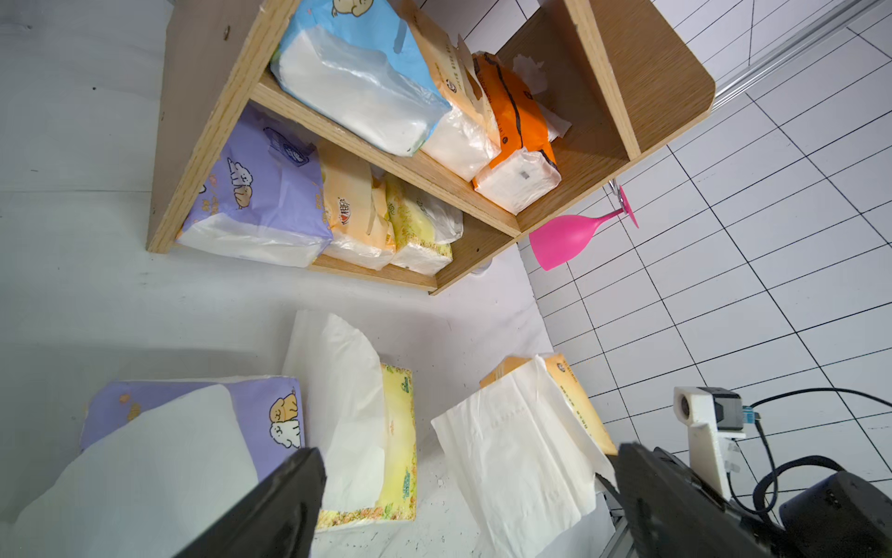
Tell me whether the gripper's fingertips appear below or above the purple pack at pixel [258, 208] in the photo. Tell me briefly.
In the photo, the gripper's fingertips are below the purple pack at pixel [258, 208].
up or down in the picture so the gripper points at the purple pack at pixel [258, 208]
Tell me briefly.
Up from the camera's view.
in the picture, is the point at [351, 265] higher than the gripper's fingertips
Yes.
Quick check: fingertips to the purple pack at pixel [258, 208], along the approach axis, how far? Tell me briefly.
That'd be 18.1 centimetres.
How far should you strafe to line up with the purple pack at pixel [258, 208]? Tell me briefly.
It comes to 15.7 centimetres left.
